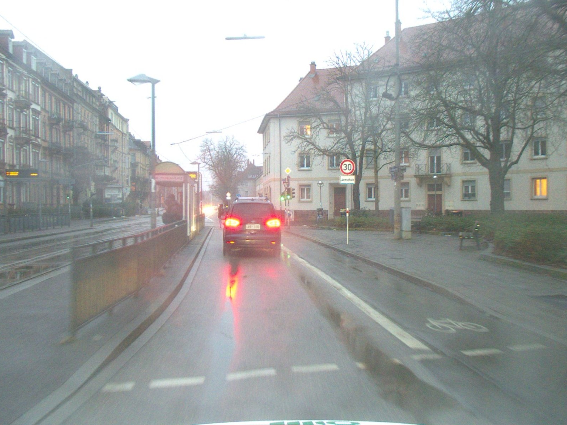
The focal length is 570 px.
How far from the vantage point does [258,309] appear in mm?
8818

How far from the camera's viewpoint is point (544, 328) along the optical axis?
774cm

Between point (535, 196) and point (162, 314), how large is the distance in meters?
42.8

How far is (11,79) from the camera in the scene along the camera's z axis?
58359 mm

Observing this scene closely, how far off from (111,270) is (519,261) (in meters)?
9.78

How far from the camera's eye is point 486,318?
27.2ft

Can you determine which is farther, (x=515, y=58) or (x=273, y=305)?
(x=515, y=58)

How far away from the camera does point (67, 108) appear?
7841 centimetres

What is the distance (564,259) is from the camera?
1203 cm

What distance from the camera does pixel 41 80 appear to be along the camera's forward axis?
66693 millimetres

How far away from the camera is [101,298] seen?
6.85 meters

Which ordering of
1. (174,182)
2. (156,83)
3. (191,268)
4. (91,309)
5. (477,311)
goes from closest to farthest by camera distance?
(91,309)
(477,311)
(156,83)
(191,268)
(174,182)

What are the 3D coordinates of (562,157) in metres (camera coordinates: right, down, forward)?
(21.15, -3.98, 43.26)

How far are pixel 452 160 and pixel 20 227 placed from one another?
116 feet

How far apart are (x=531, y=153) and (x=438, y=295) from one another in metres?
39.1

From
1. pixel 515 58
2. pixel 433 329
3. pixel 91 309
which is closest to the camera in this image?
pixel 91 309

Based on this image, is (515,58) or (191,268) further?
(191,268)

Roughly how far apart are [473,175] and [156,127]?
4136 centimetres

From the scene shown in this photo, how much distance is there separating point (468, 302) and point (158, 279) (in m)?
5.70

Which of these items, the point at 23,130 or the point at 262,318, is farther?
the point at 23,130

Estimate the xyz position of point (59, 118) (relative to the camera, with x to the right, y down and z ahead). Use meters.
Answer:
(-27.77, -11.11, 70.86)

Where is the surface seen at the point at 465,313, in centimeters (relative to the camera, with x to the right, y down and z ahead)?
(278, 147, 873)

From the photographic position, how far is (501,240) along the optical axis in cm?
1503
